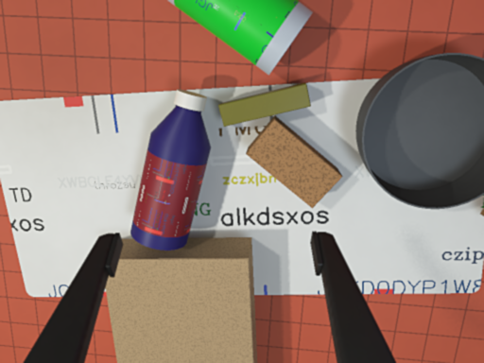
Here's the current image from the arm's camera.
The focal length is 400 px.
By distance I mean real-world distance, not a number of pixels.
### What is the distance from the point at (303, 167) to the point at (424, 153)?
12.7 cm

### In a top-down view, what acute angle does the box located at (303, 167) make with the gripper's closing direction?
40°

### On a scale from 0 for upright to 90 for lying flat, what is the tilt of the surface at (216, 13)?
57°

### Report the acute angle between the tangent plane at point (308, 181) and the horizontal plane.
0°

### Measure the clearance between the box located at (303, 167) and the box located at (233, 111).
0.3 cm

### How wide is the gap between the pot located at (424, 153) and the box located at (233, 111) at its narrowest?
4.7 cm

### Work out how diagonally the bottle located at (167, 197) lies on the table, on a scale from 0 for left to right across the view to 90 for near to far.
75°

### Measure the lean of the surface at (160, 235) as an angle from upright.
78°

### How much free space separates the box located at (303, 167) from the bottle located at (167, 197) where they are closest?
3.6 cm

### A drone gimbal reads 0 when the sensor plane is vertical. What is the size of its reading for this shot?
73°

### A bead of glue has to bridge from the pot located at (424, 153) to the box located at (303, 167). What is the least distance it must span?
2.3 cm

